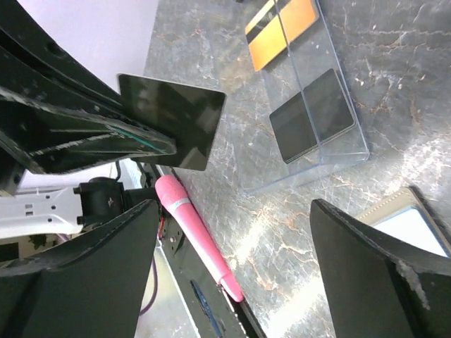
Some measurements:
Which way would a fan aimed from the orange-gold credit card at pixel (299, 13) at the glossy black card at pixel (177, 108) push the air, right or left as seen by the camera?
Left.
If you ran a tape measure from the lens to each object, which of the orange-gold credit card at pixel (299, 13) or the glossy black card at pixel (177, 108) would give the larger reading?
The orange-gold credit card.
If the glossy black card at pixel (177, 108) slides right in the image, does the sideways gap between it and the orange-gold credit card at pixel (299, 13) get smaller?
Yes.
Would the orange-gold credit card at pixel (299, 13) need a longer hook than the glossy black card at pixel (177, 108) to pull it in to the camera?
Yes.
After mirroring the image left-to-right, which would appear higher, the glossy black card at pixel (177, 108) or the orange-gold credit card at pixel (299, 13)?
The orange-gold credit card.
